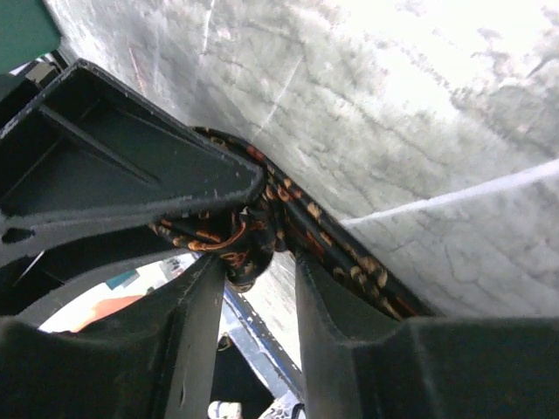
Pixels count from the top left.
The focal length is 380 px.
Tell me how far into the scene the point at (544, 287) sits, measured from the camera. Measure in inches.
2.7
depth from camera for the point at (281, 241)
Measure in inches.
5.9
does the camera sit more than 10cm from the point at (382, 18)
No
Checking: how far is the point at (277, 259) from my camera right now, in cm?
20.0
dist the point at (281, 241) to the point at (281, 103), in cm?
5.9
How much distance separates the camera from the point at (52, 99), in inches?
5.1
